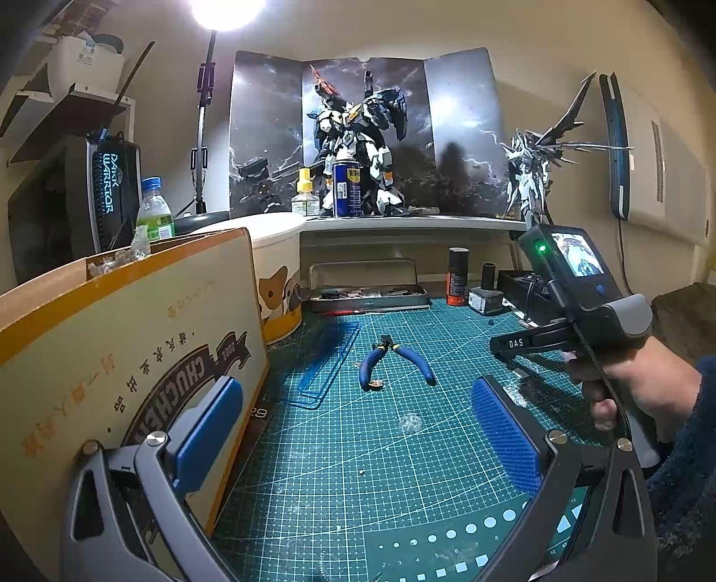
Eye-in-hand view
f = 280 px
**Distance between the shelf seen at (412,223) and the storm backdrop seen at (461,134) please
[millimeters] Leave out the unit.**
265

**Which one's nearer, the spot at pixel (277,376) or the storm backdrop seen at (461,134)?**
spot at pixel (277,376)

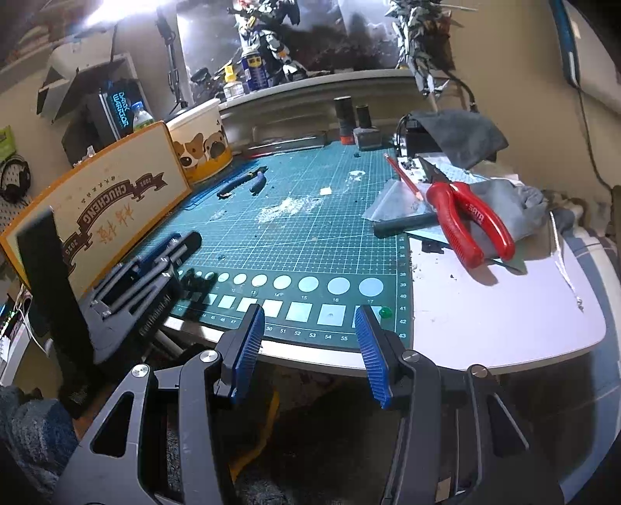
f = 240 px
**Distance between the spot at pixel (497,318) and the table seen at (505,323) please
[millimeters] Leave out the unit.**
7

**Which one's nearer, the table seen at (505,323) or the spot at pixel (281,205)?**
table seen at (505,323)

